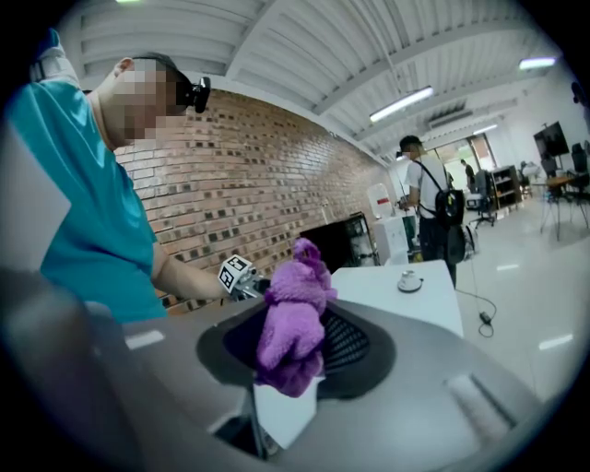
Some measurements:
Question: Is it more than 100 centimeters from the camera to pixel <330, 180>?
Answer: yes

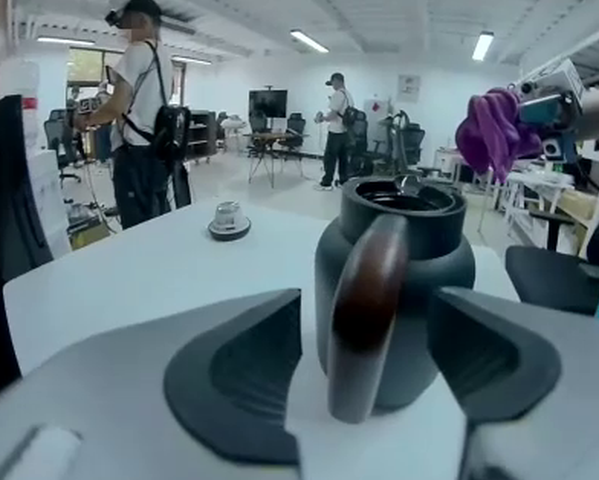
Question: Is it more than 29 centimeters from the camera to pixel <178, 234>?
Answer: yes

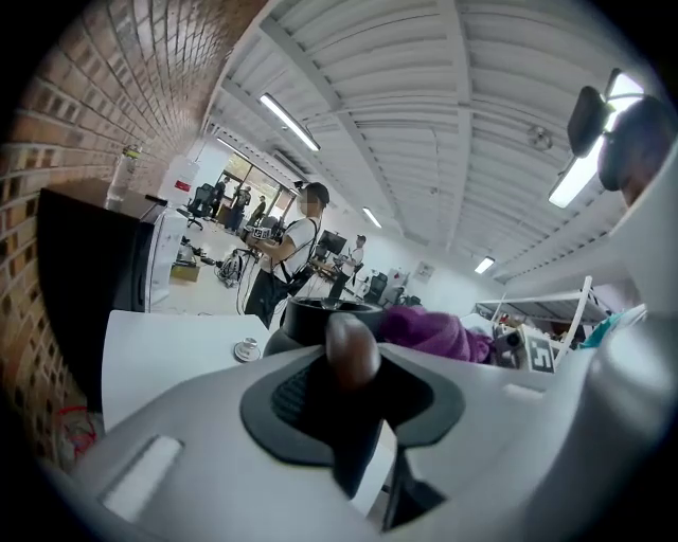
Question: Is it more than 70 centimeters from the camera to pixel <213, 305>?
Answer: yes

